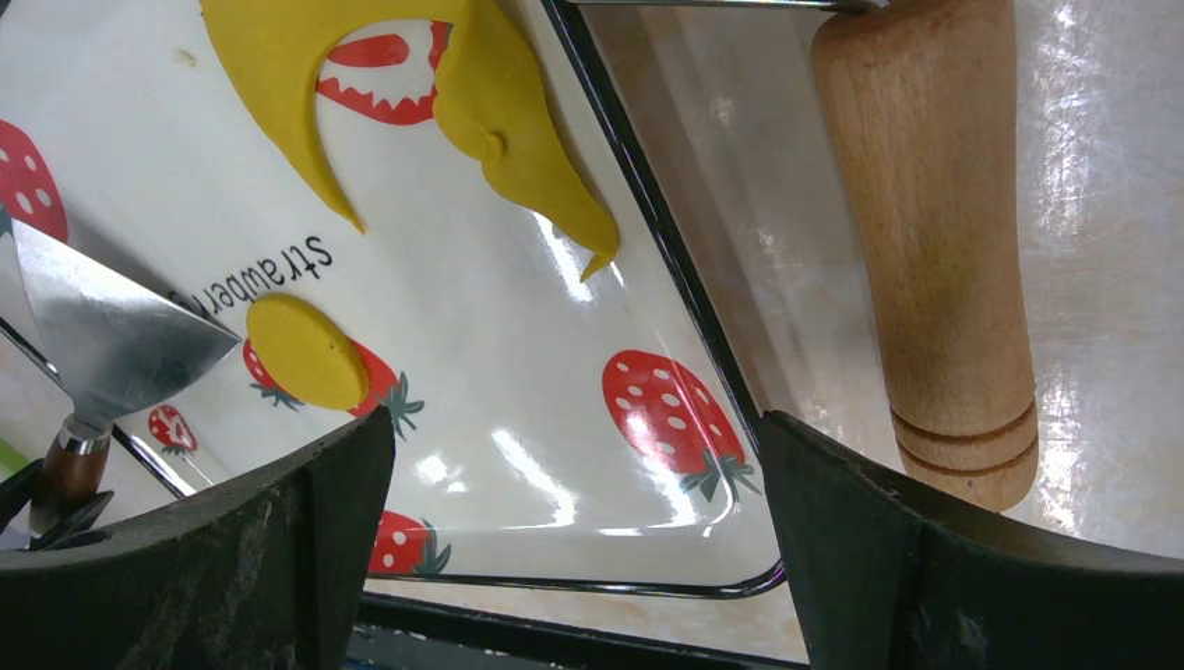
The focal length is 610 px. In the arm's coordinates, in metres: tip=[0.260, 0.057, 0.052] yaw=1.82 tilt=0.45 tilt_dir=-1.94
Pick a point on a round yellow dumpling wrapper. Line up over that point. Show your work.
Round yellow dumpling wrapper: pixel (306, 352)
Where the gripper would land: (625, 341)
Gap right in the picture ≈ -0.129 m
Gap up in the picture ≈ -0.037 m
Picture right, in the arm's axes = (cos(yaw), sin(yaw)) = (cos(1.82), sin(1.82)) = (-0.247, 0.969)
Picture up, in the arm's axes = (-sin(yaw), cos(yaw)) = (-0.969, -0.247)
Move = gap right * picture right + gap up * picture up = -0.129 * (-0.247, 0.969) + (-0.037) * (-0.969, -0.247) = (0.068, -0.116) m
Target = tip + move = (0.260, 0.057) + (0.068, -0.116) = (0.328, -0.059) m
Distance to move = sqrt(0.068^2 + (-0.116)^2) = 0.134 m
Lined up to begin with (within 0.02 m)? 0.134 >= 0.02, so no
